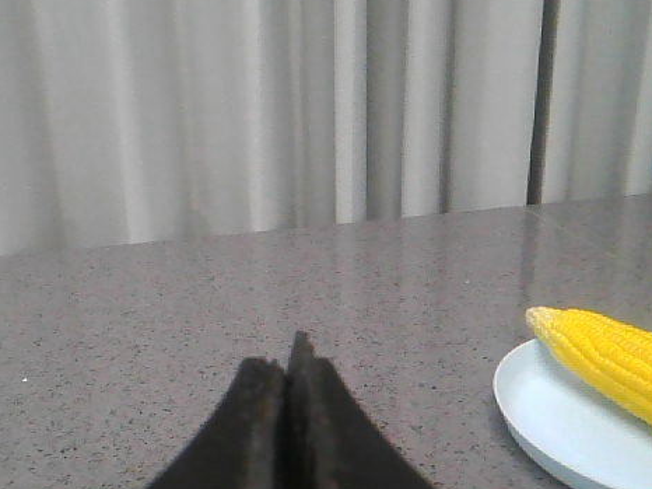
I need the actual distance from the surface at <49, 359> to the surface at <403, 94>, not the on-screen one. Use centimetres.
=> 49.0 centimetres
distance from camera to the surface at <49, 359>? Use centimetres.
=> 50.9 centimetres
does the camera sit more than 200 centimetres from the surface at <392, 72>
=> no
